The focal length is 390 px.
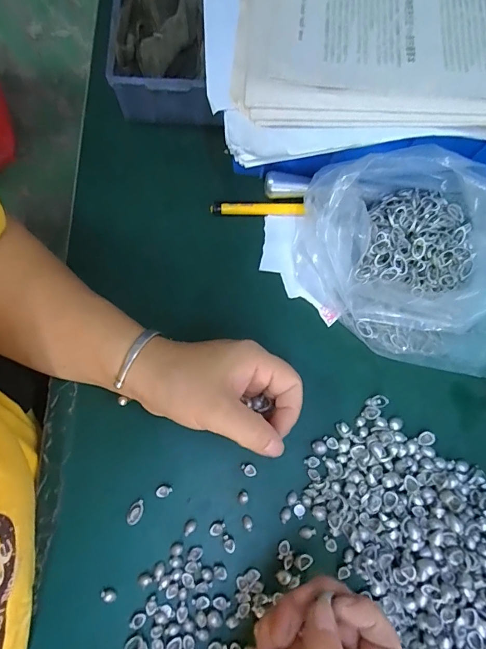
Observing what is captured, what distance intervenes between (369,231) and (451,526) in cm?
22.5

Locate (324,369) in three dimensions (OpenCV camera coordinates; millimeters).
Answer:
(67, 37, 323)

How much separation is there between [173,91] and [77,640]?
15.85 inches

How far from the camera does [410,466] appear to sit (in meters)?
0.302

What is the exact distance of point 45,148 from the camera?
3.768ft

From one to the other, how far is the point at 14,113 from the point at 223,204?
1.090 m

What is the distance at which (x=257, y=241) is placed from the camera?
33.5cm

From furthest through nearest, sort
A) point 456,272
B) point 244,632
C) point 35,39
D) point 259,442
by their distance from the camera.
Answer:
point 35,39 > point 456,272 > point 244,632 > point 259,442

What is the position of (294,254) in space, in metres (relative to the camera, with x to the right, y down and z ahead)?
(0.044, -0.059, 0.334)

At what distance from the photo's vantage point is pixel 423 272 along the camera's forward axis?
0.305 meters

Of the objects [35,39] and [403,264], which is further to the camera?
[35,39]

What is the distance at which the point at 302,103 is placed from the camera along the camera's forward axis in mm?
242

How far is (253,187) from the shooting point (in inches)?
13.28

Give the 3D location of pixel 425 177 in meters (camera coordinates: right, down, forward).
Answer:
(0.136, -0.110, 0.292)

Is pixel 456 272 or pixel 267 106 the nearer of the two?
pixel 267 106

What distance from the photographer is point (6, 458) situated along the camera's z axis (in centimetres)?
21.2

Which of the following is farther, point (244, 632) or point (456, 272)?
point (456, 272)

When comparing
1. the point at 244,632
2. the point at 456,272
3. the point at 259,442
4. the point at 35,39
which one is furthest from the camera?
the point at 35,39

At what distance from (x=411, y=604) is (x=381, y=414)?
0.439 feet

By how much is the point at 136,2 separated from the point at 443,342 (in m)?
0.371

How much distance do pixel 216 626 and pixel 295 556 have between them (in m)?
0.071

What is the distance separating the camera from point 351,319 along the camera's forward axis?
1.058ft

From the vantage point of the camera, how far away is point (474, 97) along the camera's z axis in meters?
0.236
